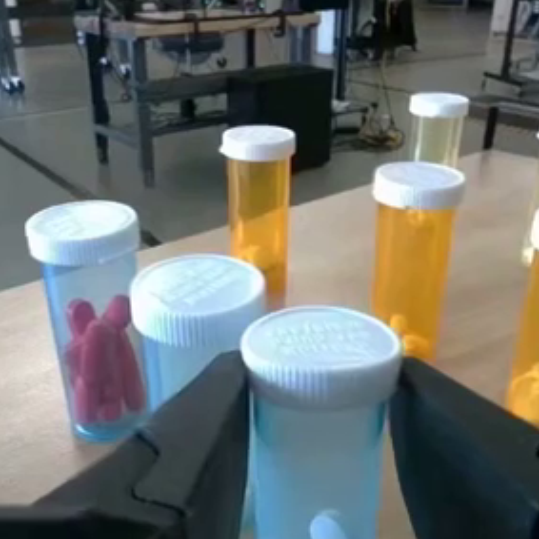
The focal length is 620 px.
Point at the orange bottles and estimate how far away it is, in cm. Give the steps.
Pixel: (418, 258)
Edges: (373, 251), (448, 264)
Apparent size = sqrt((448 - 373)^2 + (264 - 251)^2) = 76 px
Physical size ≈ 2.4 cm
Distance = focal length * physical size / apparent size = 620 * 2.4 / 76 = 19.6 cm
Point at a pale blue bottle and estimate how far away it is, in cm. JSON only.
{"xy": [322, 431], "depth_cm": 9.5}
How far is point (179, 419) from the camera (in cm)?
7.8
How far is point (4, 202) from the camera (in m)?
3.207
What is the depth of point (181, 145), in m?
4.059
